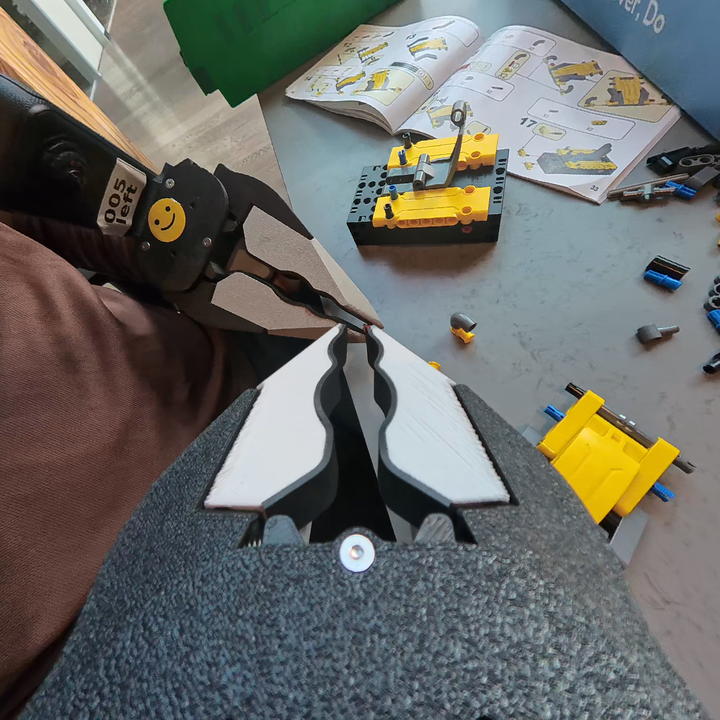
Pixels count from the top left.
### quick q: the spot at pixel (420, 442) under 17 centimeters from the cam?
yes

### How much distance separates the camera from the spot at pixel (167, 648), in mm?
41 millimeters

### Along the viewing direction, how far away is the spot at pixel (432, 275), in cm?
21.3 centimeters

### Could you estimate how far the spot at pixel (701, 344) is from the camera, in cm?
15.1 centimeters

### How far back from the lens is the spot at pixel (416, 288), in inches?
8.4 inches

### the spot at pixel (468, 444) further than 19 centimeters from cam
no

